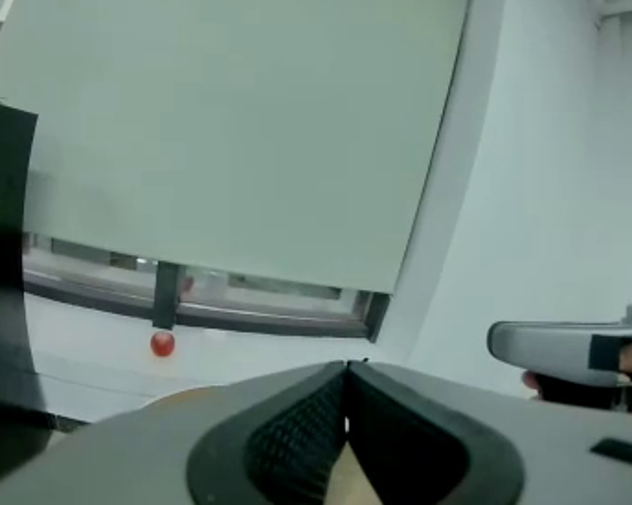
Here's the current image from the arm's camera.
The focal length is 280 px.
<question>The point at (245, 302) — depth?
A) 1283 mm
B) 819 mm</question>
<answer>A</answer>
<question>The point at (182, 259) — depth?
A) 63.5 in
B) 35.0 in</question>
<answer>B</answer>
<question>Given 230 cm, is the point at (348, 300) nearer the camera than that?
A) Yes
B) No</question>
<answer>A</answer>
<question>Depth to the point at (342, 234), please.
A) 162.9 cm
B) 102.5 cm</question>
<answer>B</answer>
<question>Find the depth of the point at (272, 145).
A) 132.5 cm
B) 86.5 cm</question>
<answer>B</answer>
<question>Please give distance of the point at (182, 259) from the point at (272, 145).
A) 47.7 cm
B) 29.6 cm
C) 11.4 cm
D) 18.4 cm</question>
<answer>A</answer>
